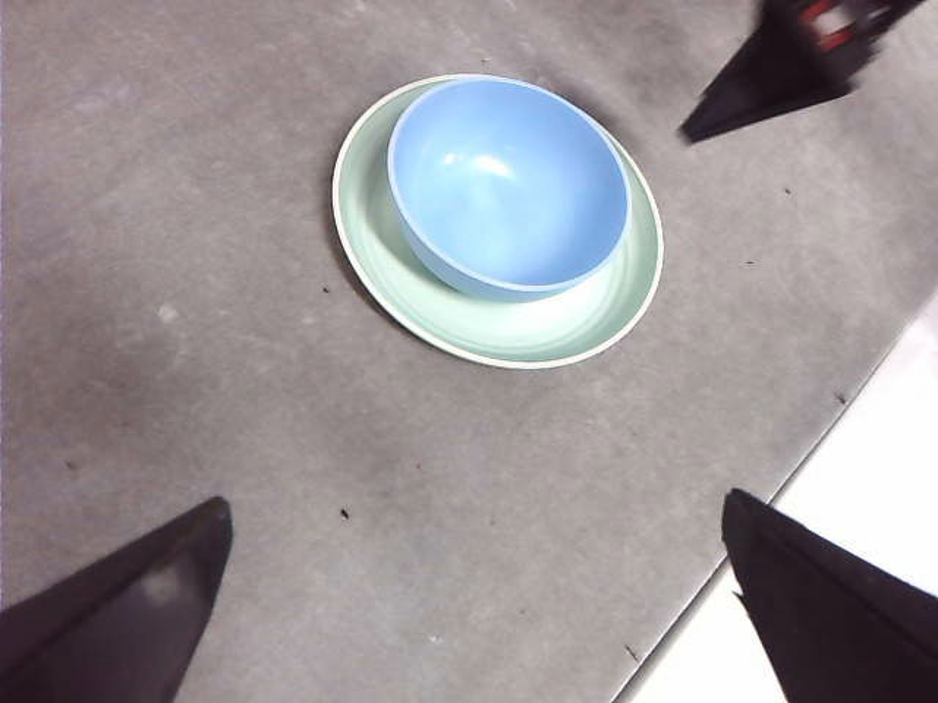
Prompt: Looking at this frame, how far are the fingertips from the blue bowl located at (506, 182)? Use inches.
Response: around 12.7 inches

